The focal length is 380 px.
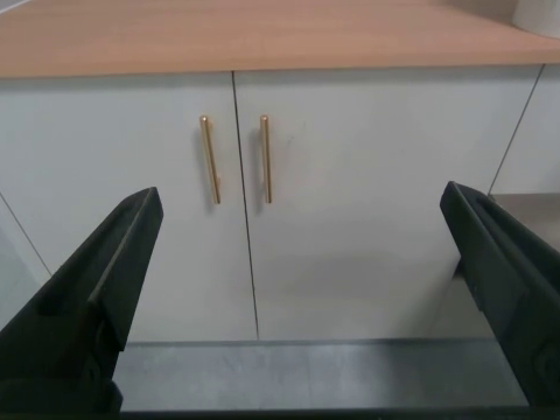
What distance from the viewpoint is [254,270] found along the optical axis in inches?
29.60

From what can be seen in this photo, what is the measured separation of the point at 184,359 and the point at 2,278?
52.8 centimetres

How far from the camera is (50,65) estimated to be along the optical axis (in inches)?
18.05

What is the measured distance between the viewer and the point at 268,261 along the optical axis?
73.7cm

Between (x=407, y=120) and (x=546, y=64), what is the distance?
0.186m

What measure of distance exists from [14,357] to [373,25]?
0.640 metres

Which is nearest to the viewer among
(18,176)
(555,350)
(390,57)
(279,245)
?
(555,350)

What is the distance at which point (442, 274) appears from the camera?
78.2cm

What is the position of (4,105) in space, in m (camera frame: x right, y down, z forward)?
(-0.368, -0.140, 0.494)

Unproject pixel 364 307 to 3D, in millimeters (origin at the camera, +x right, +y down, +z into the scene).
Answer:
(192, 221, 853)

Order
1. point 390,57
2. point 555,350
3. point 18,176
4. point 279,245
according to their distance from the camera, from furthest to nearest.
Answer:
1. point 279,245
2. point 18,176
3. point 390,57
4. point 555,350

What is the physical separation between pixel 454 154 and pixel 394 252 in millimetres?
228

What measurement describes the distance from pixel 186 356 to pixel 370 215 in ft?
2.248

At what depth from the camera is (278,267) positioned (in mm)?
749

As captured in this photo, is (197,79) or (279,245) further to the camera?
(279,245)

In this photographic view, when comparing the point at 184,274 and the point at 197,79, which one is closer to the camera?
the point at 197,79

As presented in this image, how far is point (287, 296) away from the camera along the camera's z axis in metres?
0.818

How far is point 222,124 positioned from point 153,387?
773 millimetres

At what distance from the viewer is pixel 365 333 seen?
931 mm

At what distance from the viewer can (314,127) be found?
54.1cm

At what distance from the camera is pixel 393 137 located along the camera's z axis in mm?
557

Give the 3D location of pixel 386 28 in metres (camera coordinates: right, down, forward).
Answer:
(0.161, -0.273, 0.567)

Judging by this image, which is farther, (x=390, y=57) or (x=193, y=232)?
(x=193, y=232)
